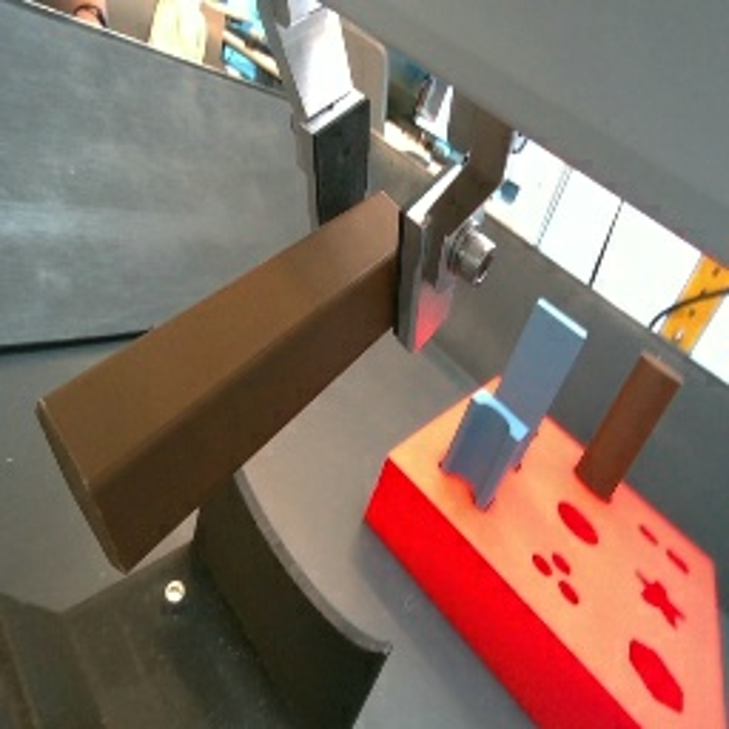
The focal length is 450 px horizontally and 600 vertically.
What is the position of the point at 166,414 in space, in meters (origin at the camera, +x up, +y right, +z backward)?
(-0.007, -0.037, -0.087)

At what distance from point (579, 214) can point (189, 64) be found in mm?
1870

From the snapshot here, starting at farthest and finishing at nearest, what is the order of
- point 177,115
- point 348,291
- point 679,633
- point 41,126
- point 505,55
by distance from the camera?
point 177,115 → point 41,126 → point 679,633 → point 348,291 → point 505,55

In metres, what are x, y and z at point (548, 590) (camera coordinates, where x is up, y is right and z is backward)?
(-0.109, 0.123, -0.284)

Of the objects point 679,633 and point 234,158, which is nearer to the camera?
point 679,633

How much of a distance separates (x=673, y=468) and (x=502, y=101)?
1.732ft

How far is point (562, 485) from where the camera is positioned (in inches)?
15.11

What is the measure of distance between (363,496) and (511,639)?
0.427ft

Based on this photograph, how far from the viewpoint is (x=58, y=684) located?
0.574 ft

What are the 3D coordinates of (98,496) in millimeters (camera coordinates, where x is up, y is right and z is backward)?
(-18, -46, -79)

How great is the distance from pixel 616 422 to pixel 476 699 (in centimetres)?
21.8

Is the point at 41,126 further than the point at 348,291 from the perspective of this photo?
Yes

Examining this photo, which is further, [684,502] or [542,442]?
[684,502]

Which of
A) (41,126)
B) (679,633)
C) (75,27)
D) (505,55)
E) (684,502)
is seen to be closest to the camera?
(505,55)

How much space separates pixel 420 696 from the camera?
0.258 m

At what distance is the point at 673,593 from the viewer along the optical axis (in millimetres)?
340

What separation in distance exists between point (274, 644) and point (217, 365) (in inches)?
6.44

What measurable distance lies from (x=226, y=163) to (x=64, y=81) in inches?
5.86

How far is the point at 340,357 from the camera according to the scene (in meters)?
0.125

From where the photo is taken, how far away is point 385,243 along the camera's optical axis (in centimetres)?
12.6

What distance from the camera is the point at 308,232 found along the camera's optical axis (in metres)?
0.545

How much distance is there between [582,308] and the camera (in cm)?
52.2

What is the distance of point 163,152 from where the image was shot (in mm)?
413
